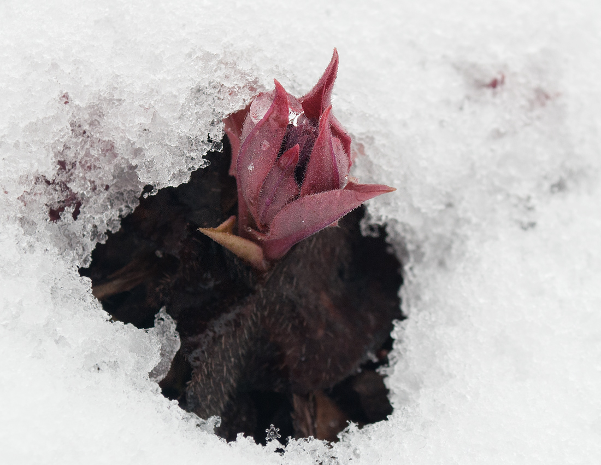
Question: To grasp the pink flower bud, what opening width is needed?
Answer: 19 millimetres

